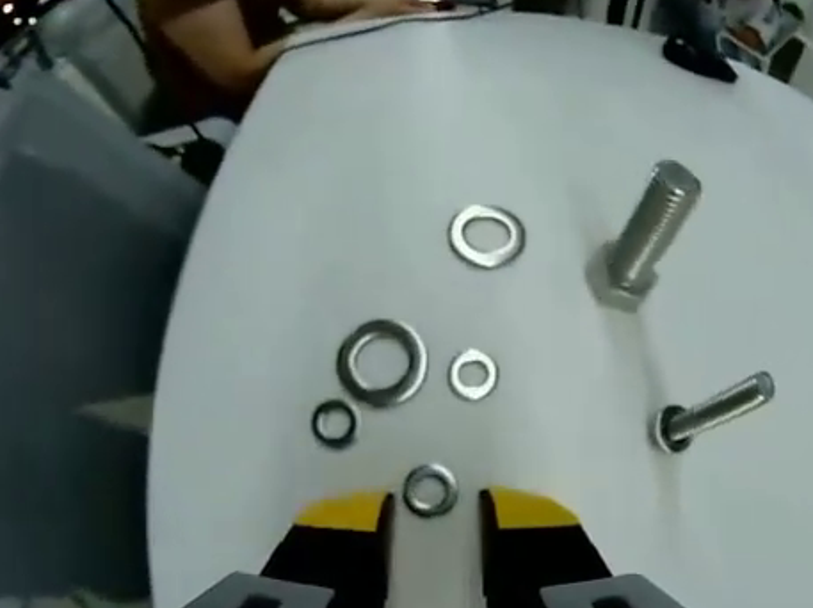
Query: Could you tell me the width of the small silver washer at pixel (427, 489)? Reply in plain English.
Result: About 0.019 m across.
Query: Depth to the small silver washer at pixel (427, 489), please. Reply in plain English.
Result: Maybe 0.125 m.
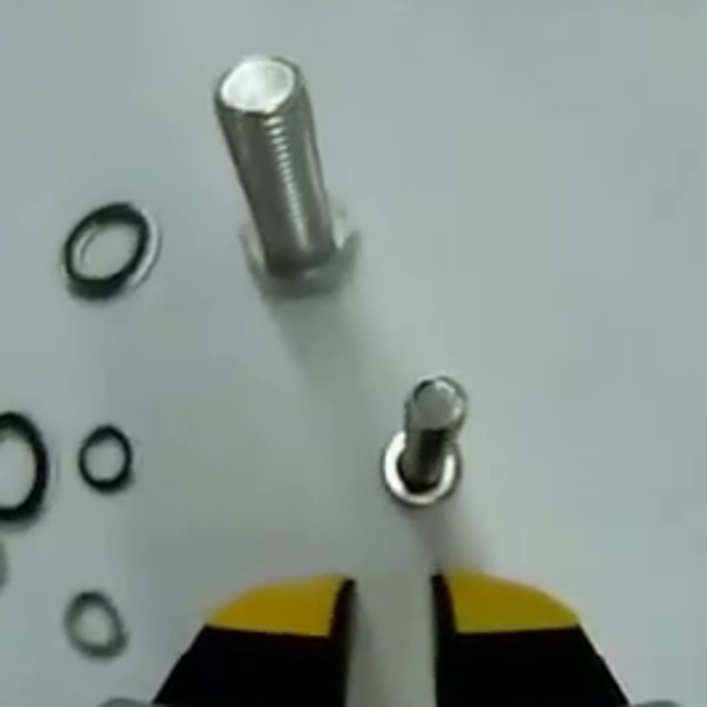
Query: Could you tell me the width of the large upright bolt at pixel (277, 168)? Reply in plain English.
Result: About 0.018 m across.
Query: Depth to the small upright bolt at pixel (429, 431), please. Reply in plain English.
Result: Maybe 0.091 m.
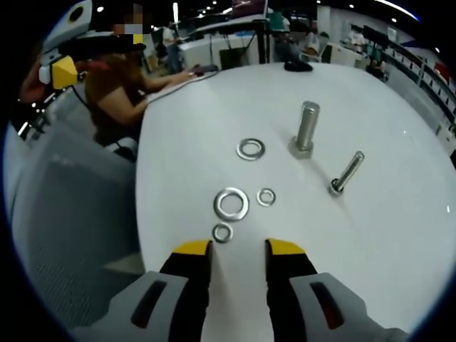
Query: Could you tell me the width of the large washer at pixel (250, 149)? Reply in plain English.
Result: About 0.036 m across.
Query: Depth to the large washer at pixel (250, 149), please. Reply in plain English.
Result: Maybe 0.189 m.
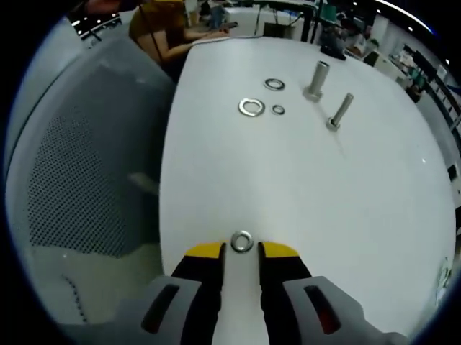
Query: Could you tell me the width of the lone washer at pixel (242, 241)? Reply in plain English.
Result: About 0.019 m across.
Query: Depth to the lone washer at pixel (242, 241), please. Reply in plain English.
Result: Maybe 0.124 m.
